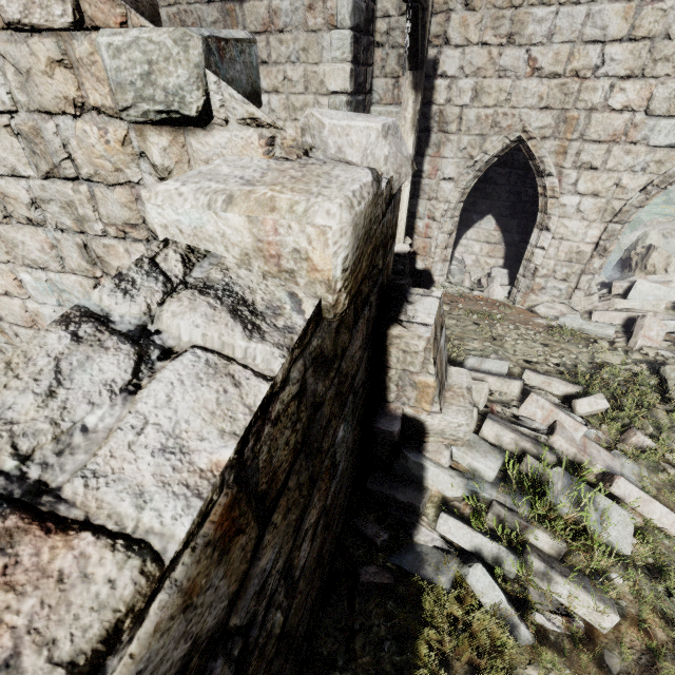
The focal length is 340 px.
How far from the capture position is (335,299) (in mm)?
1269

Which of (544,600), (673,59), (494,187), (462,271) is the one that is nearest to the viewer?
(544,600)

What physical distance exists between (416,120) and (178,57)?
439 centimetres

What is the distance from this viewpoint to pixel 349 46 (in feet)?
17.5

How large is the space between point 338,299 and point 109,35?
2326 mm

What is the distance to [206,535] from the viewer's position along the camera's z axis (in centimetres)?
77

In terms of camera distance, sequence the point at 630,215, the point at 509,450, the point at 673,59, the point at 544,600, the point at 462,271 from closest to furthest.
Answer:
1. the point at 544,600
2. the point at 509,450
3. the point at 673,59
4. the point at 630,215
5. the point at 462,271

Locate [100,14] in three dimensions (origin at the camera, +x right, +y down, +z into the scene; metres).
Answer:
(-1.46, -1.99, 2.07)

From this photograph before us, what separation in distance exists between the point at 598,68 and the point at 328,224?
22.1ft

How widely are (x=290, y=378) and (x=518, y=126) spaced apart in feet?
22.5

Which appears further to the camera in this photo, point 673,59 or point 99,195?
point 673,59

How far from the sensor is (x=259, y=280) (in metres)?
1.23

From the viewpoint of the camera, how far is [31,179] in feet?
9.71

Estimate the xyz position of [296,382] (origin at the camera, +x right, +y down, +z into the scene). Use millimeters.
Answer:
(-141, 156, 1176)

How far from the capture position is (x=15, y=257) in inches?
143

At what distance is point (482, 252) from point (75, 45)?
33.8 feet

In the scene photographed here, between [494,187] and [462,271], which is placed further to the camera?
[494,187]

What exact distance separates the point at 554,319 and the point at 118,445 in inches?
292

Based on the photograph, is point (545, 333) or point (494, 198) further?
point (494, 198)

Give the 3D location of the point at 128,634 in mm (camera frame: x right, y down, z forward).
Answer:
(-358, 508, 577)

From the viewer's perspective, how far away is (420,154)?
678cm

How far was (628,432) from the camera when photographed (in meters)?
3.92

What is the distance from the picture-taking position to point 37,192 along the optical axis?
9.92 feet
